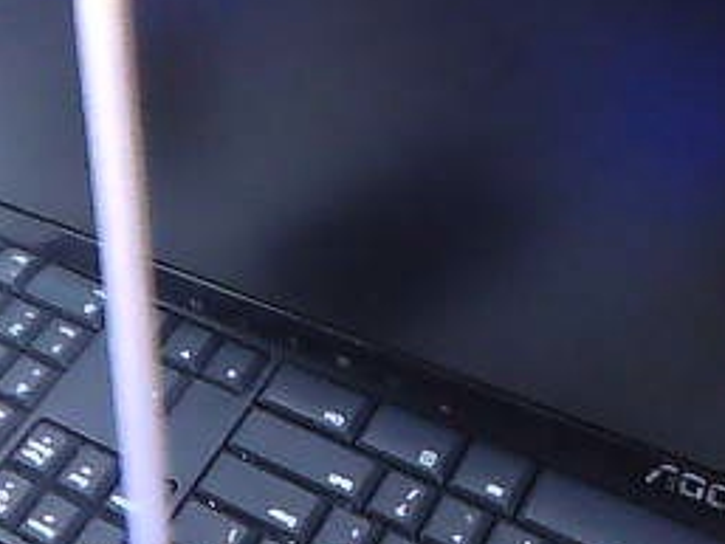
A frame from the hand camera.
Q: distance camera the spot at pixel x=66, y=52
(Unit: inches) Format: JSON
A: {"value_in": 15.7}
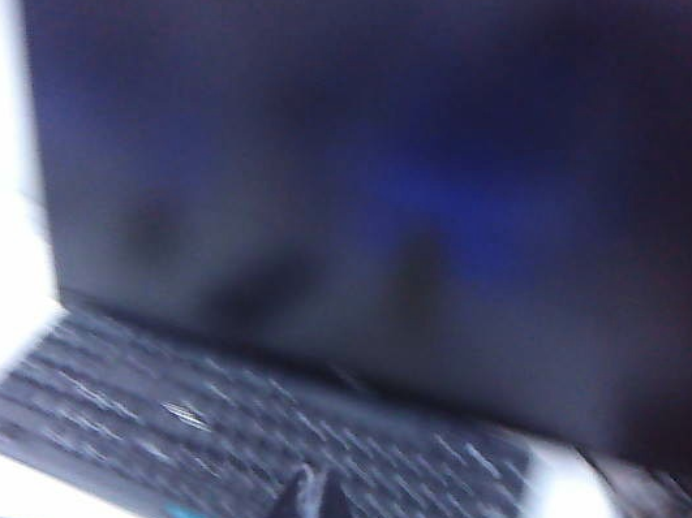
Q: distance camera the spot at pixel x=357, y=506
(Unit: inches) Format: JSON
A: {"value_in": 16.4}
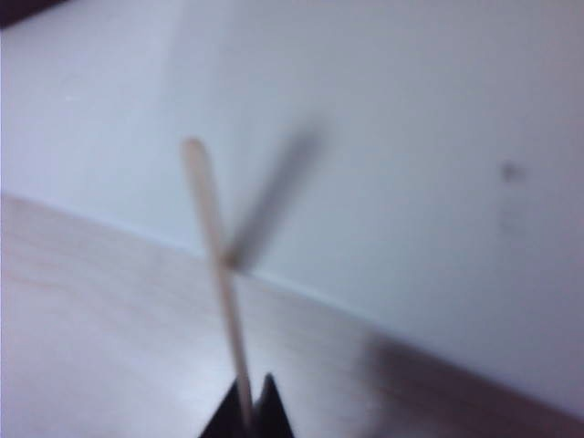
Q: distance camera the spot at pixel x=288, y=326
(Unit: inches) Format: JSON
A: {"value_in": 4.9}
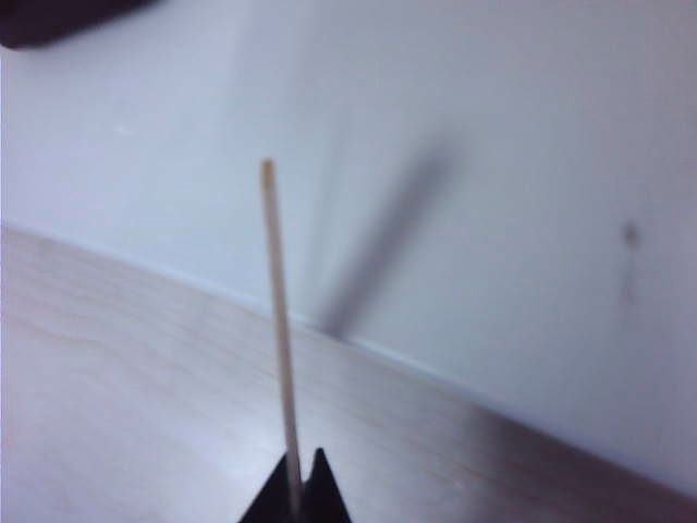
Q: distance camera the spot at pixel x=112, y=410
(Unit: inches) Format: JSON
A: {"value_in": 7.4}
